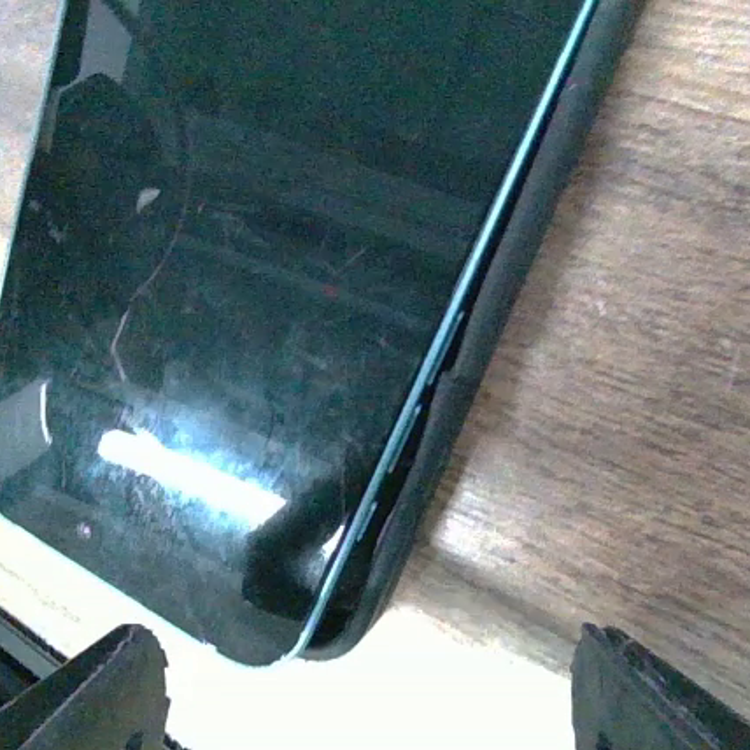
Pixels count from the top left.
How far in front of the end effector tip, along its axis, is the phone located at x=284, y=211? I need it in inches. 1.0 inches
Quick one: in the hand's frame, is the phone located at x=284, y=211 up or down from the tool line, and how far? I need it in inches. 2.3 inches up
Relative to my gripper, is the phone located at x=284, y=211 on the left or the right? Left
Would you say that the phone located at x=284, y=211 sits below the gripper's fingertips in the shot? No
